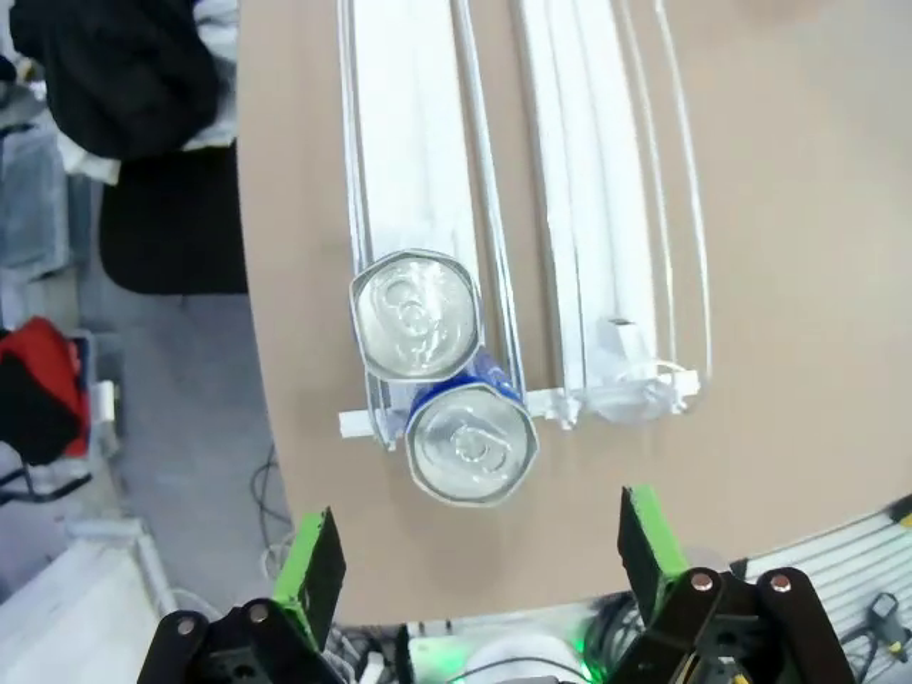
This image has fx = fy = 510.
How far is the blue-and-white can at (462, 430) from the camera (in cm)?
20.4
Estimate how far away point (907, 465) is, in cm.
37.6
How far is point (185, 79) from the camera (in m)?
0.603
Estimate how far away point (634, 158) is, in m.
0.315
